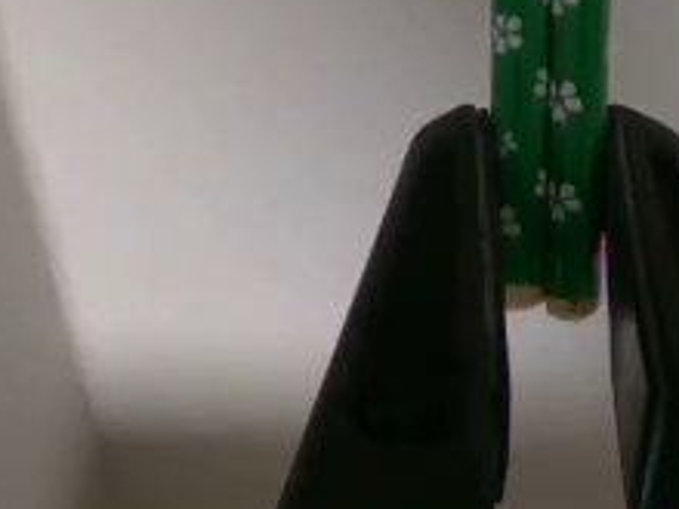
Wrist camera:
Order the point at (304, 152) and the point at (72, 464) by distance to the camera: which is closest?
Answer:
The point at (304, 152)
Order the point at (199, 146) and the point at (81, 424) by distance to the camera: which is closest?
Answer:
The point at (199, 146)
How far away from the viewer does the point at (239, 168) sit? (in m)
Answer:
About 0.190 metres
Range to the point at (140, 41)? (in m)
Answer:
About 0.176 metres
